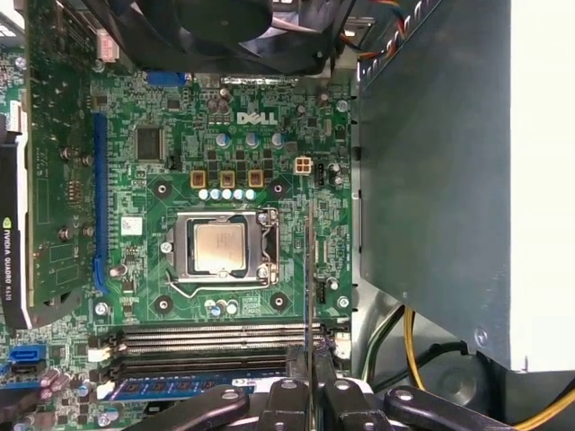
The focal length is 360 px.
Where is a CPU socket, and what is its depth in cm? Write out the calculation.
Position in the image: (220, 247)
Endpoints: (172, 246), (278, 246)
Size in the image = 278 - 172 = 106 px
Actual size ≈ 6.7 cm
Depth = focal length · actual size / size in the image = 360 · 6.7 / 106 = 22.8 cm
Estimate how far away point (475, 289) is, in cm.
11.7
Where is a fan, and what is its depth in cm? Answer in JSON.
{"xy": [284, 38], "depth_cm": 16.8}
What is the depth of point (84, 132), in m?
0.202
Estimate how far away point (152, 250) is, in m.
0.229
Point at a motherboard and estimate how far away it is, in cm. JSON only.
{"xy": [186, 255], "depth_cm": 22.7}
